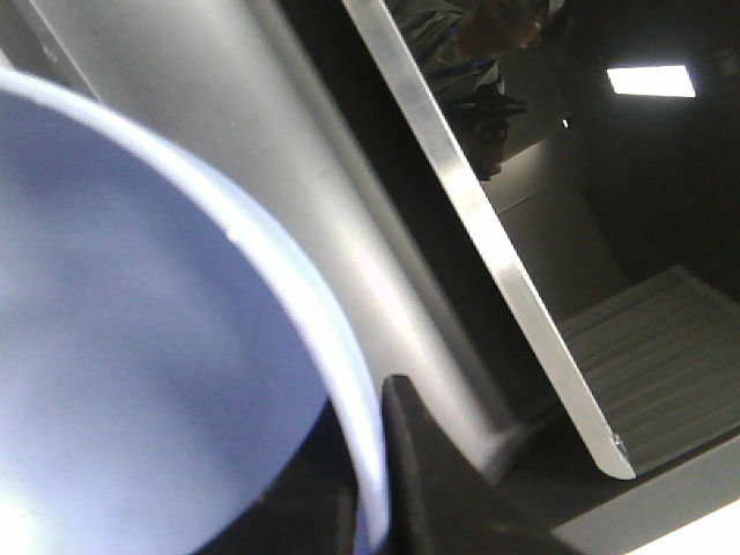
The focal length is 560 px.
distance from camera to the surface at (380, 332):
11 inches
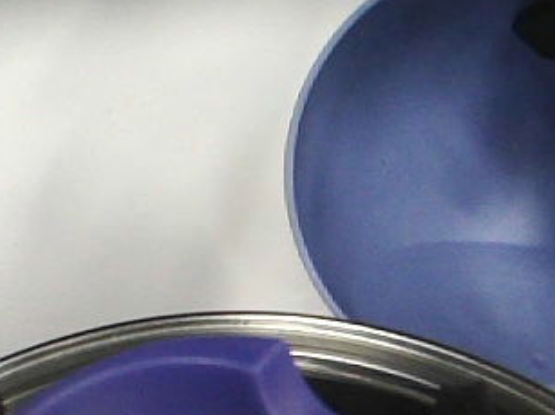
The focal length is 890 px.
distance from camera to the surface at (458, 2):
12 inches
